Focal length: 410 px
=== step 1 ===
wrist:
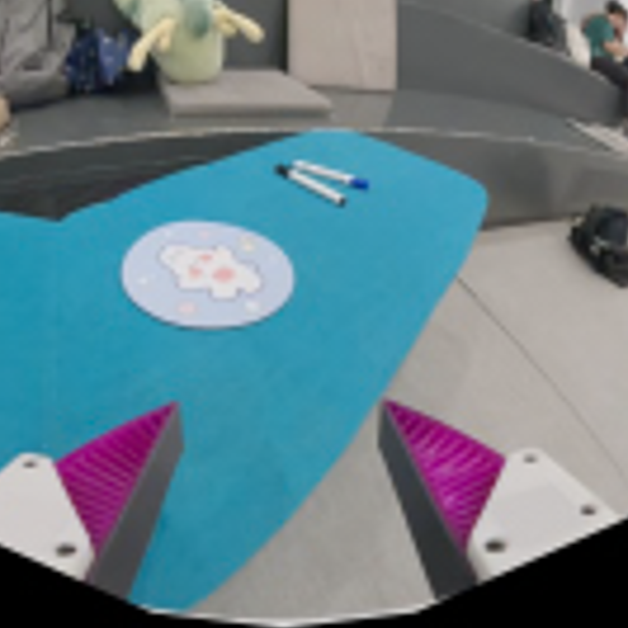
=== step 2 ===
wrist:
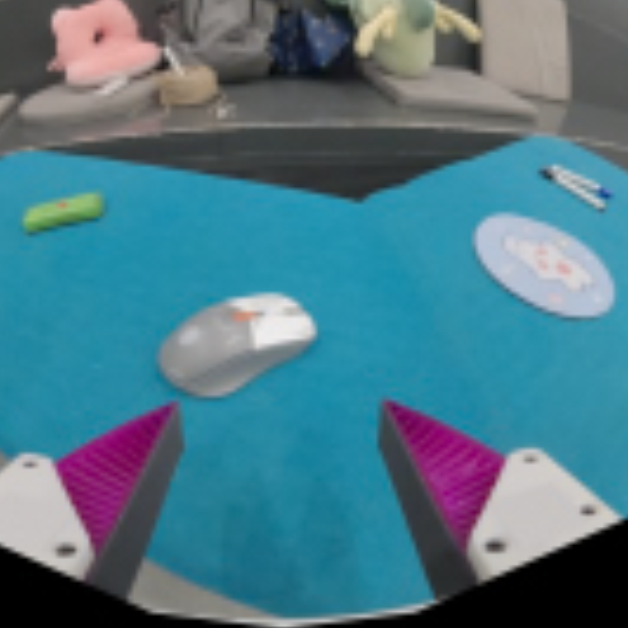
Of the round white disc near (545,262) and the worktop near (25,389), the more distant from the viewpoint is the round white disc.
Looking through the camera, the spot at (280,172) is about 0.83 meters away.
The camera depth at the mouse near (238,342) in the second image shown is 0.30 meters.
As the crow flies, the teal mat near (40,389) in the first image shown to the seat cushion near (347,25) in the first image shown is 1.52 meters.
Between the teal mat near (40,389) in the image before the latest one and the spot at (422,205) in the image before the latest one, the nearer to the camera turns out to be the teal mat near (40,389) in the image before the latest one.
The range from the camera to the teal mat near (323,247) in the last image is 0.45 meters.
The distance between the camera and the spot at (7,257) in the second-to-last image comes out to 0.42 meters.
